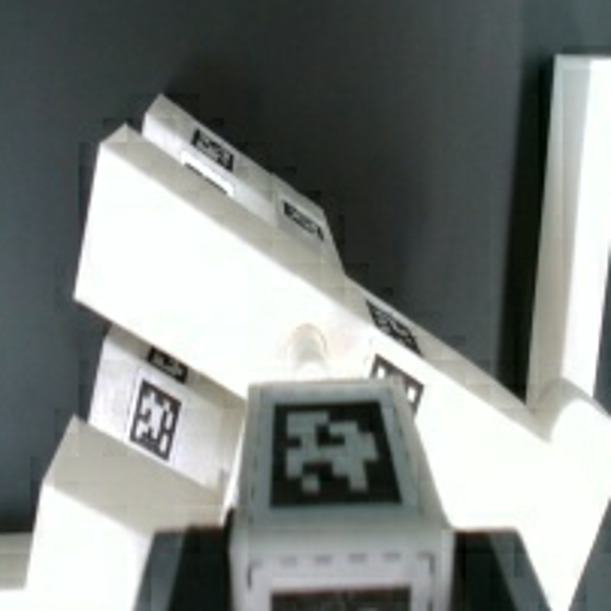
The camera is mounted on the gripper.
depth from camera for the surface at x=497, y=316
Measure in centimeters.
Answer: 28 centimeters
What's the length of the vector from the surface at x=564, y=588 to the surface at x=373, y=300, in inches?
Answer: 4 inches
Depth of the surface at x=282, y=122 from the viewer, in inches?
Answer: 10 inches
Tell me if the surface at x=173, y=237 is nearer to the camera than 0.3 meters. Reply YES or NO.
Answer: YES
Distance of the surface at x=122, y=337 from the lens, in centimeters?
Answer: 25 centimeters
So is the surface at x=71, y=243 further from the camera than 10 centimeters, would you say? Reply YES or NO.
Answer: YES
